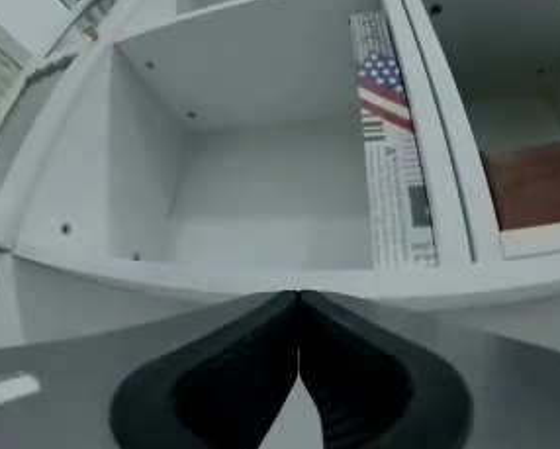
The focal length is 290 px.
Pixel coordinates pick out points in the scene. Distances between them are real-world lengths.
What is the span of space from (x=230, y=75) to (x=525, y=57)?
1.474 ft

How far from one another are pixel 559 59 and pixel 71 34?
88.8 cm

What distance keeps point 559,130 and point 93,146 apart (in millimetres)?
685

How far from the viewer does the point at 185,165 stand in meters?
0.542

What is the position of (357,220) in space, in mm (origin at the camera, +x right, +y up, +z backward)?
(106, 3, -406)

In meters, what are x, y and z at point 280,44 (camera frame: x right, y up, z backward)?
(-0.002, 0.235, -0.340)

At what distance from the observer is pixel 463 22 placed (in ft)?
0.878

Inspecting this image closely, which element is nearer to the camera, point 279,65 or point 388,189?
point 388,189

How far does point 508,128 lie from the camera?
0.365 metres

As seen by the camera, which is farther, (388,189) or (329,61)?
(329,61)

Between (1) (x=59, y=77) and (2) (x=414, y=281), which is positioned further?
(1) (x=59, y=77)

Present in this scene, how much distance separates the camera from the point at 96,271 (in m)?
0.224

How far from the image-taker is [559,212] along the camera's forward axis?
0.145 meters

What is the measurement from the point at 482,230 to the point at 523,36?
34.7 centimetres

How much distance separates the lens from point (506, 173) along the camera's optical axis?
0.171m

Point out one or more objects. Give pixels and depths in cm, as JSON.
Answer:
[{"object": "book", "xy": [390, 142], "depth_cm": 19.2}]

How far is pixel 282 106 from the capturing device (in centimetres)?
46.2

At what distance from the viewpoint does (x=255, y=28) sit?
0.320 m
